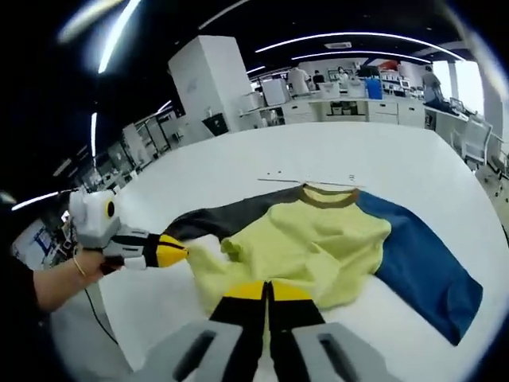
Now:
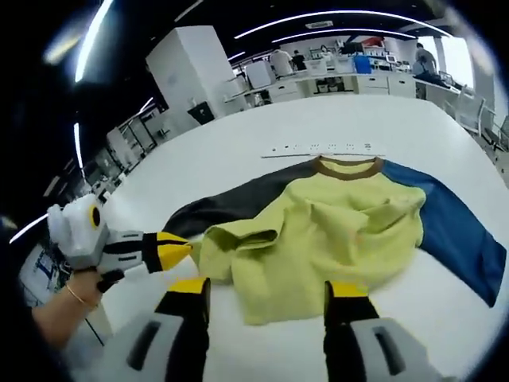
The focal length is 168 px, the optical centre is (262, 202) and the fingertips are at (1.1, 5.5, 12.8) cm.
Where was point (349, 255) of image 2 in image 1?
[307, 277]
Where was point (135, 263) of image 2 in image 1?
[136, 254]
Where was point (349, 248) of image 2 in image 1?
[308, 271]
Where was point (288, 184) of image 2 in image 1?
[270, 207]
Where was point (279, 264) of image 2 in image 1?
[247, 275]
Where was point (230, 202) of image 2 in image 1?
[222, 216]
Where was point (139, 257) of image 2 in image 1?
[140, 250]
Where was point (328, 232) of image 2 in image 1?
[294, 254]
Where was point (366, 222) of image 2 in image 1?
[329, 248]
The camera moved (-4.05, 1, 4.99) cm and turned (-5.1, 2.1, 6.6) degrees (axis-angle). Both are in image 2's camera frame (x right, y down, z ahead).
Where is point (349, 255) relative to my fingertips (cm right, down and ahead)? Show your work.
In image 1: (307, 277)
Lens distortion: too large to triangulate
Depth by eye ≈ 15.5 cm
Right of the camera ≈ 9.2 cm
Down from the camera ≈ 5.7 cm
From the fingertips = (right, down, depth) - fingertips = (9.2, 5.7, 15.5) - (1.1, 5.5, 12.8) = (8.1, 0.2, 2.7) cm
Between the fingers? no
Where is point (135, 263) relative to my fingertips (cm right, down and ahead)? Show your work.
In image 1: (136, 254)
Lens distortion: too large to triangulate
Depth by eye ≈ 14.1 cm
Right of the camera ≈ -14.5 cm
Down from the camera ≈ 6.9 cm
From the fingertips = (right, down, depth) - fingertips = (-14.5, 6.9, 14.1) - (1.1, 5.5, 12.8) = (-15.6, 1.4, 1.3) cm
Between the fingers? no
